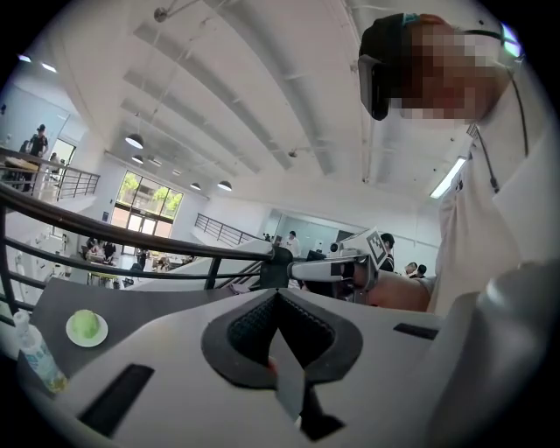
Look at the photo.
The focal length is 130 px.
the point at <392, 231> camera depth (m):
2.42
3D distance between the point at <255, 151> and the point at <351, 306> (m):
3.95
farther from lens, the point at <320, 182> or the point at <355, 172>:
point at <320, 182>
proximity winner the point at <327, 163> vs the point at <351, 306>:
point at <351, 306>
